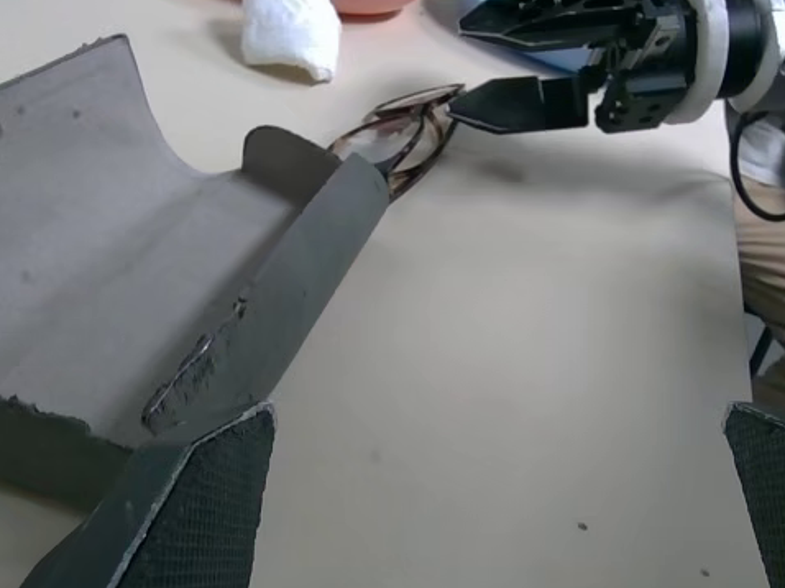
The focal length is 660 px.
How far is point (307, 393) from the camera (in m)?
0.185
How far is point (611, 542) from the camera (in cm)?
17.6
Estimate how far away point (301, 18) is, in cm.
32.5
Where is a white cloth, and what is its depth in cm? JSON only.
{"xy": [293, 25], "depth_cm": 32.3}
